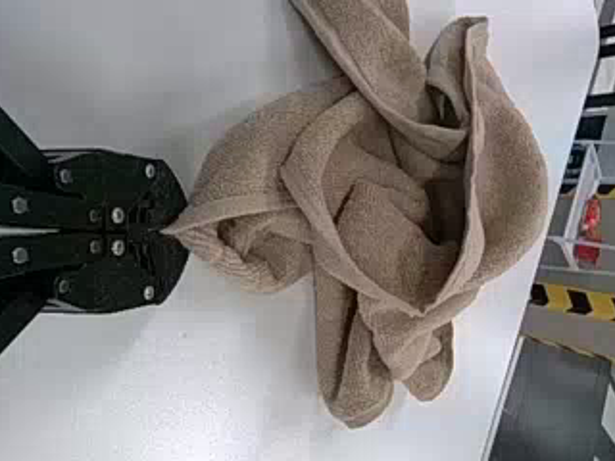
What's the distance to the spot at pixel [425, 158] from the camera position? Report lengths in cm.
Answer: The spot at pixel [425, 158] sits about 27.1 cm away.
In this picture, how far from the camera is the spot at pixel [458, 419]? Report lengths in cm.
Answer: Around 44.4 cm.
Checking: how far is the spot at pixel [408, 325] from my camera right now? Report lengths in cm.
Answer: Maybe 24.5 cm.
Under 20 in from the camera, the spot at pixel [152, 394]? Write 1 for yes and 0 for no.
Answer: 1
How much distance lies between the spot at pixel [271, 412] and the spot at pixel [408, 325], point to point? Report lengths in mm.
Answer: 102 mm or so.
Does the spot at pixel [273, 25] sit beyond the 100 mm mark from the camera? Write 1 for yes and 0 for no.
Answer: 1
